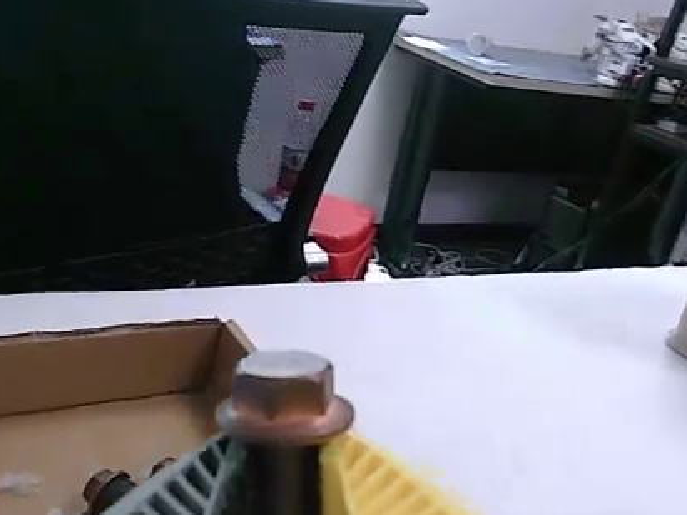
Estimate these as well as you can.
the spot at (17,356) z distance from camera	35 centimeters
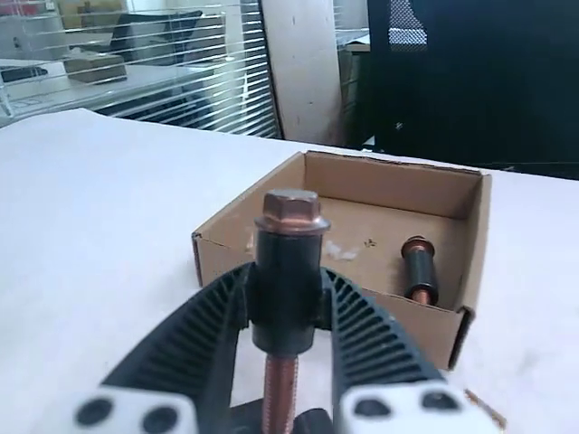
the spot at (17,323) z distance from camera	25 centimeters
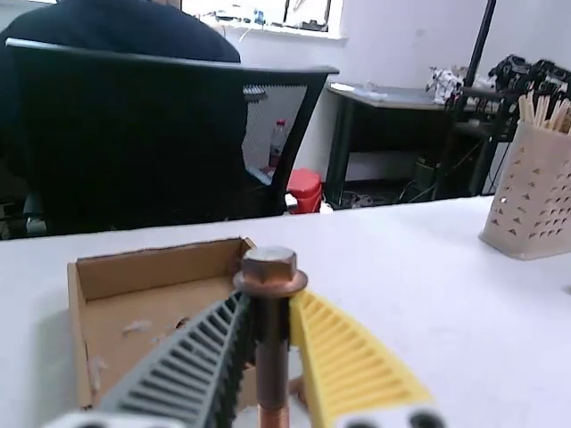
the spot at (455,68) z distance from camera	264 centimeters
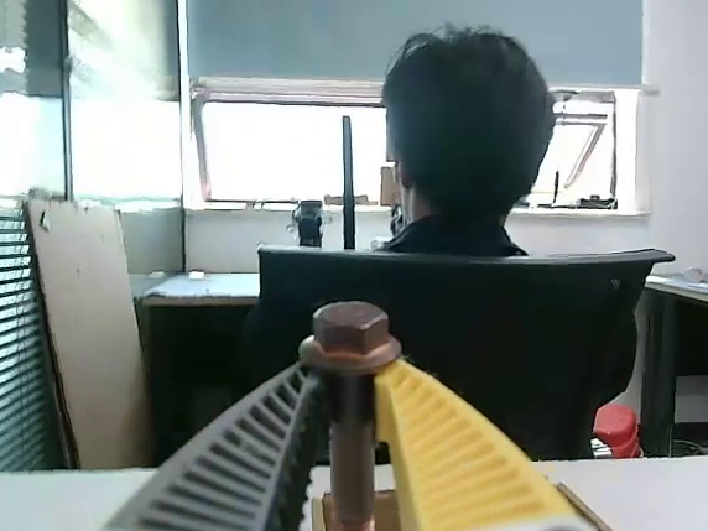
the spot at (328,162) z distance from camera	245 centimeters
